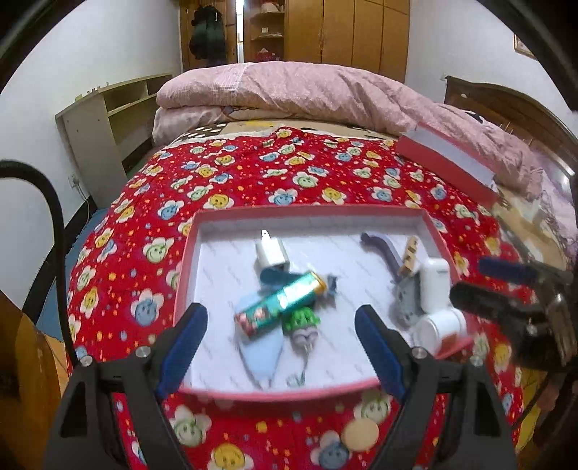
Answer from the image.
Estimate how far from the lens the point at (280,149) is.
42 cm
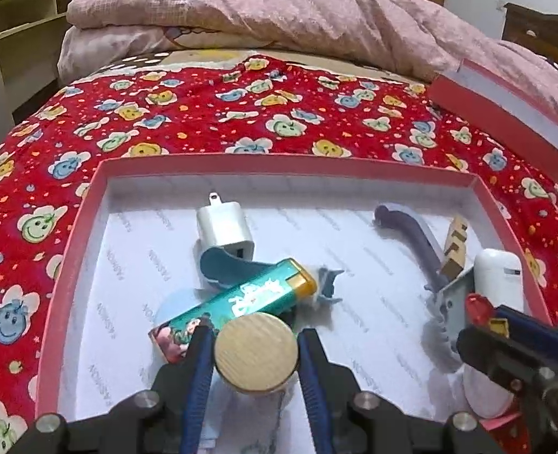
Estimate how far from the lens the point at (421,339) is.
17 cm
